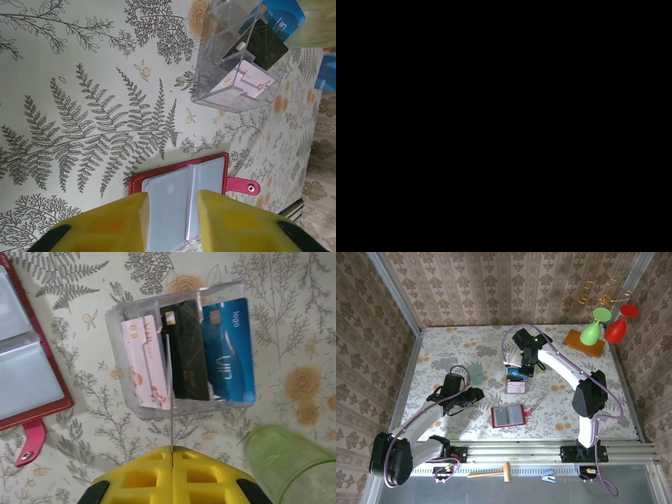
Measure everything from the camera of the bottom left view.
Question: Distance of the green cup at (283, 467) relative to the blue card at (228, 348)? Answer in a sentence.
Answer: I'd say 11.8 centimetres.

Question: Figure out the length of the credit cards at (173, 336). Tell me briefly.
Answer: close to 8.3 centimetres

